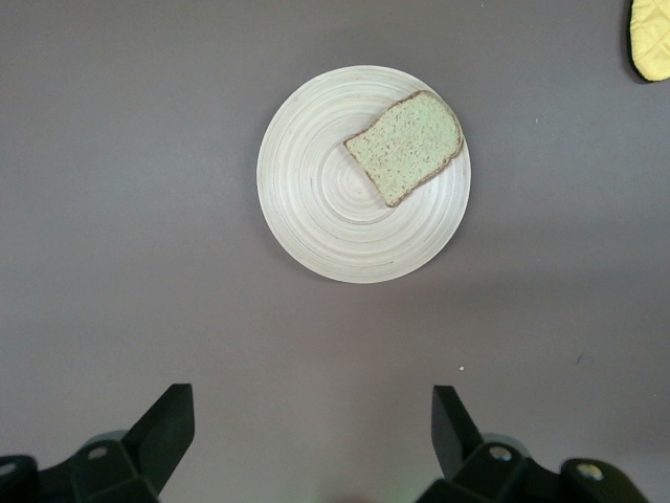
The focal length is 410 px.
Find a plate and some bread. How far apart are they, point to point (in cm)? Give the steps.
Plate: pixel (327, 214), depth ≈ 61.0 cm
Bread: pixel (410, 144), depth ≈ 56.1 cm
Gap across the image ≈ 14.9 cm
Depth gap = 61.0 − 56.1 = 4.9 cm
Total distance = √(gap across the image² + depth gap²) = √(14.9² + 4.9²) = 15.7 cm
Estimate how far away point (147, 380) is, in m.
0.669
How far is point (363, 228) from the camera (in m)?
0.611
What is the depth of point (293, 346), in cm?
65.5
